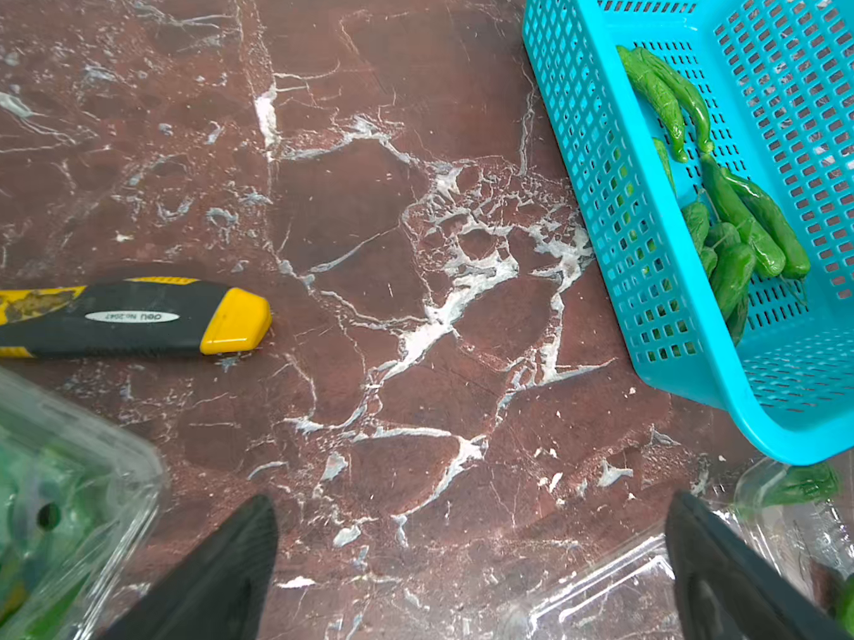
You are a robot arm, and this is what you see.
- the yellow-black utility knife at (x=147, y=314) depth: 202 mm
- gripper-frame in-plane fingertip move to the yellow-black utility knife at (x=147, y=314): left by 153 mm, then down by 21 mm
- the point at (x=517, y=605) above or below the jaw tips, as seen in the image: below
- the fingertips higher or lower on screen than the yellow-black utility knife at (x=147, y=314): lower
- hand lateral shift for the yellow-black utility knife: left by 153 mm
